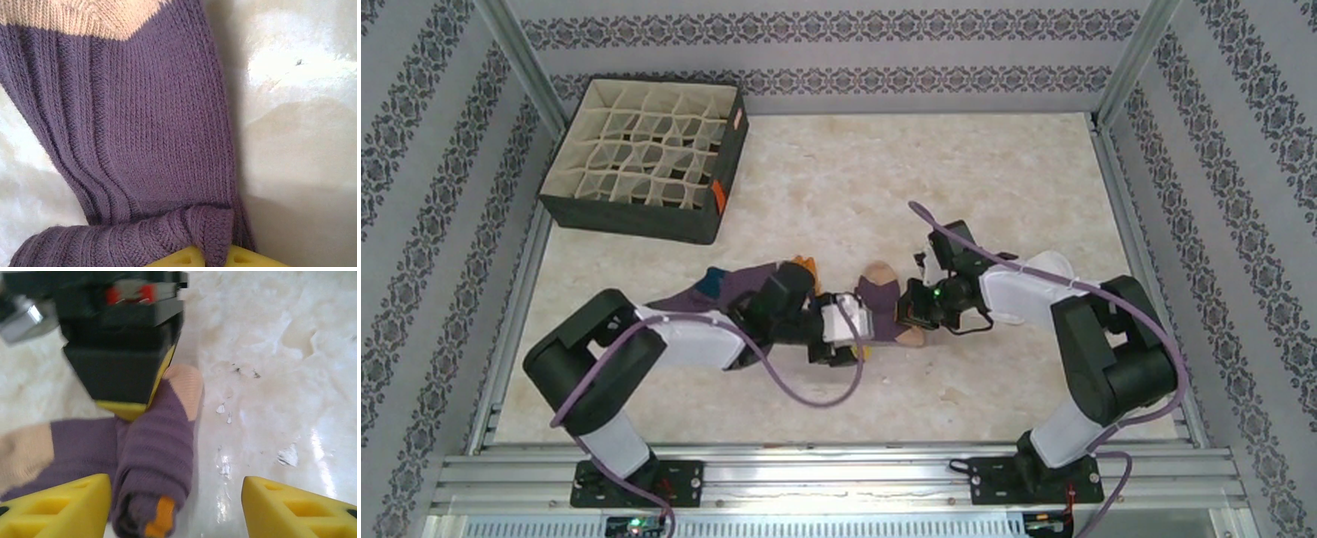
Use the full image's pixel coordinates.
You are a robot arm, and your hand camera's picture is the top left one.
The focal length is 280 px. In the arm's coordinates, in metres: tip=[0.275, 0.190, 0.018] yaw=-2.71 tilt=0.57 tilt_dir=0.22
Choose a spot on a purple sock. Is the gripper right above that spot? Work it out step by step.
Purple sock: pixel (138, 121)
Spot straight below the gripper: (226, 243)
Offset right in the image ≈ -0.026 m
Offset up in the image ≈ 0.044 m
Image right, in the arm's axes = (cos(yaw), sin(yaw)) = (cos(-2.71), sin(-2.71)) = (-0.908, -0.418)
Image up, in the arm's axes = (-sin(yaw), cos(yaw)) = (0.418, -0.908)
Move = offset right × image right + offset up × image up = -0.026 × (-0.908, -0.418) + 0.044 × (0.418, -0.908) = (0.042, -0.029) m
Goal = tip + move = (0.275, 0.190) + (0.042, -0.029) = (0.317, 0.161) m
Distance to move = √(0.042² + (-0.029)²) = 0.051 m
Lined up (within 0.02 m)? 0.051 ≥ 0.02, so no
